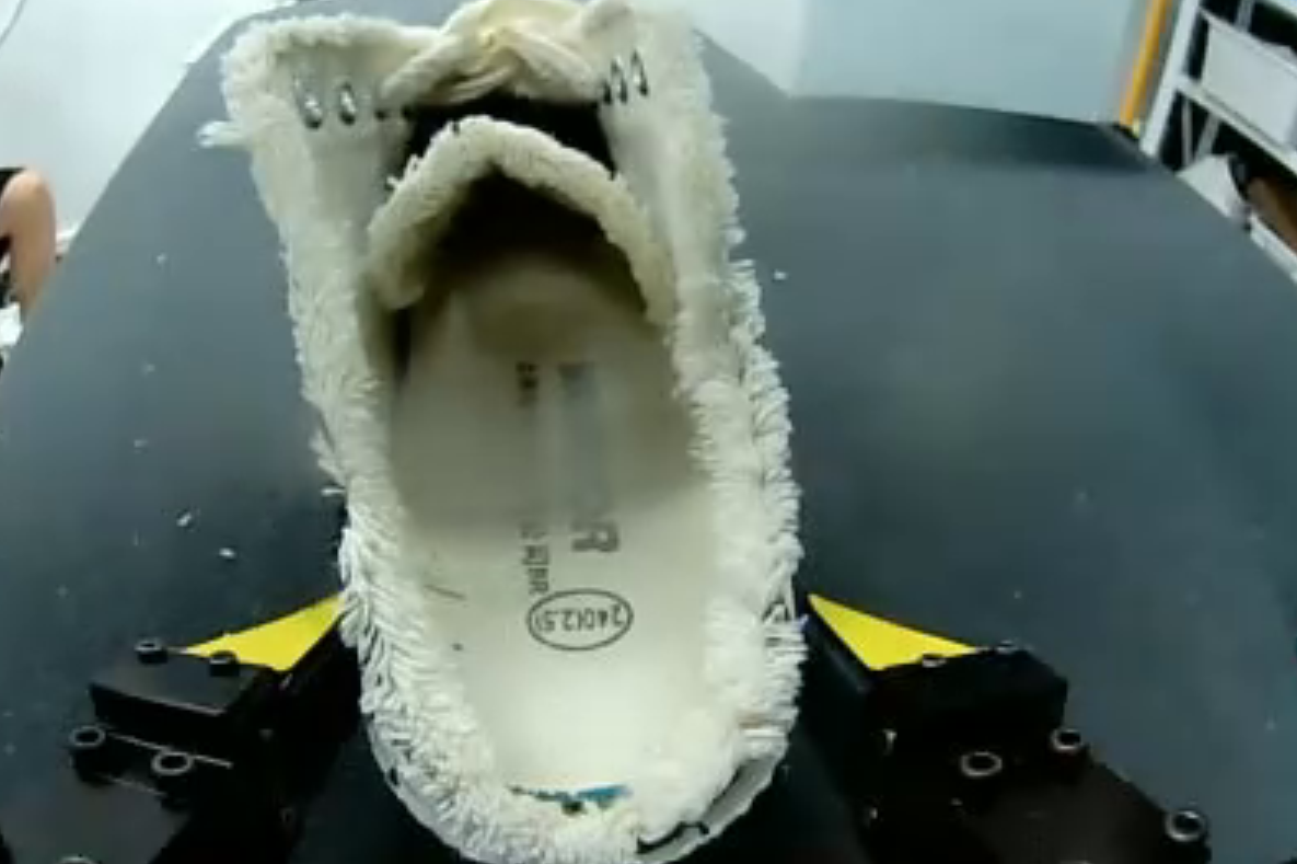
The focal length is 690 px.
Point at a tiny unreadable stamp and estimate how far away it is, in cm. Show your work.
Position in the image: (582, 615)
Edges: (527, 620), (632, 620)
Size in pixels = 632 - 527 = 105 px
True size ≈ 1.7 cm
Distance from the camera = focal length · true size / size in pixels = 690 · 1.7 / 105 = 11.2 cm
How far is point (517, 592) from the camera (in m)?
0.112
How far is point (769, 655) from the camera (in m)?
0.085
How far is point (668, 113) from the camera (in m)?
0.115
